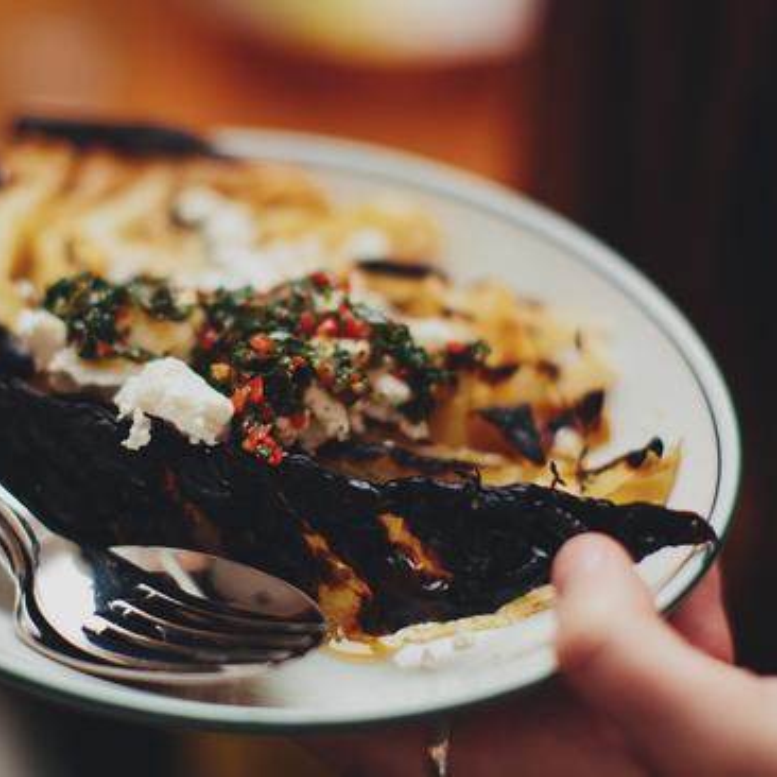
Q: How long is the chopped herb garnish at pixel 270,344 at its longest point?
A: ~4.4 in
